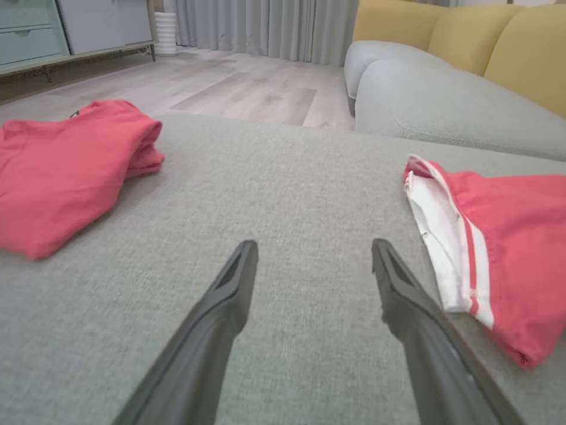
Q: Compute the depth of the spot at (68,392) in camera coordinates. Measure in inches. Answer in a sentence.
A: The distance between the lens and the spot at (68,392) is 5.3 inches.
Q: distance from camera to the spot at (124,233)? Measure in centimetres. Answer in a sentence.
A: The camera is separated from the spot at (124,233) by 21.2 centimetres.
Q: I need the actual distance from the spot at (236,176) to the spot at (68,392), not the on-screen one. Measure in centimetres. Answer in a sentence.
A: A string stretched from the spot at (236,176) to the spot at (68,392) would measure 19.2 centimetres.
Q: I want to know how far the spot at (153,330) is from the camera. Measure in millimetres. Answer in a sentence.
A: The spot at (153,330) appears at a camera distance of 156 millimetres.
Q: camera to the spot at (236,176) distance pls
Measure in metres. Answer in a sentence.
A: The depth of the spot at (236,176) is 0.277 metres.
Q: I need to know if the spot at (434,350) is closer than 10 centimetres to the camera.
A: Yes
